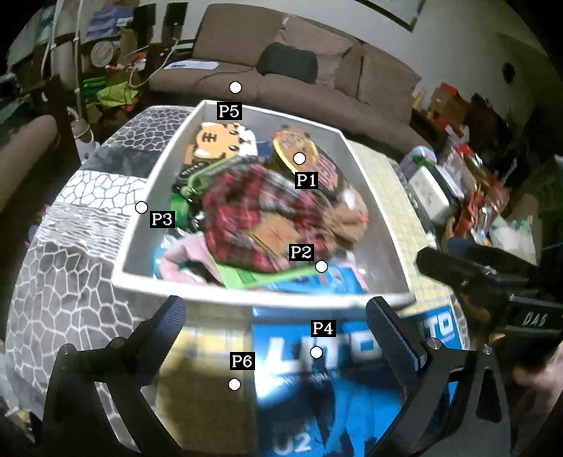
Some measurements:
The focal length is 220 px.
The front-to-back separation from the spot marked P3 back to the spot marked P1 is 15.3 cm.
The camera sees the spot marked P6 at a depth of 19.8 cm.
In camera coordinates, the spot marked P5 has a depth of 88.8 cm.
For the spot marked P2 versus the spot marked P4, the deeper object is the spot marked P2.
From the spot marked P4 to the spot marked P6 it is 10.2 cm.
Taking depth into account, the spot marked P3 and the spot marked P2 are 20.8 cm apart.
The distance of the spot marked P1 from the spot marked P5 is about 85.2 cm.
